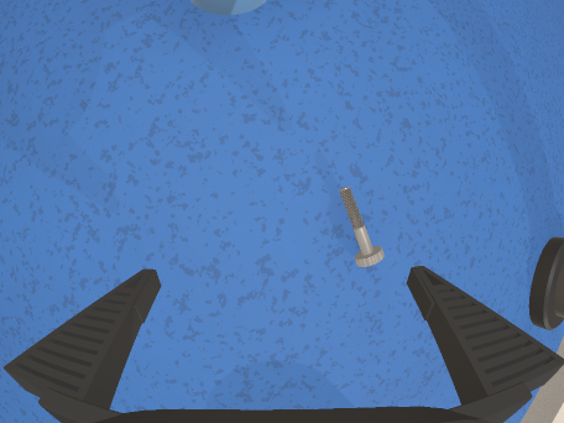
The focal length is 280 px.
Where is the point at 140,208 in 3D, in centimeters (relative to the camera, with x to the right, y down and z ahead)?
(-6.5, -0.1, 11.8)

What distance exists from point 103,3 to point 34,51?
0.166ft

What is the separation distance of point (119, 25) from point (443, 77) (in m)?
0.198

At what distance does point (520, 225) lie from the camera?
0.166 meters

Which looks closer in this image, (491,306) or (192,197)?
(192,197)

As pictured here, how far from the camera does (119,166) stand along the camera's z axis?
0.380 ft

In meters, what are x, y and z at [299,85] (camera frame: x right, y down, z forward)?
(0.009, -0.063, 0.131)

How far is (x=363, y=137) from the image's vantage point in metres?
0.138

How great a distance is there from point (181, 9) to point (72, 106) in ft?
0.252

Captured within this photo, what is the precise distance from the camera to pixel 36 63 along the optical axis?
0.102m

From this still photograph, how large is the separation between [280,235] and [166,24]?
0.413 feet

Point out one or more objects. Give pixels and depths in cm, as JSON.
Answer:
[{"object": "bolt", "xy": [367, 251], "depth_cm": 12.9}]

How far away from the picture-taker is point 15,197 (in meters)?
0.103

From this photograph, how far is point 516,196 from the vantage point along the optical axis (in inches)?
6.49

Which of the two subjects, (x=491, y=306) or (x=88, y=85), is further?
(x=491, y=306)

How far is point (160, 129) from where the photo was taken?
11.9 centimetres

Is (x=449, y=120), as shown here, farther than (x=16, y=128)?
Yes

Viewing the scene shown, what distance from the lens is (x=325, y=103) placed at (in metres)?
0.134
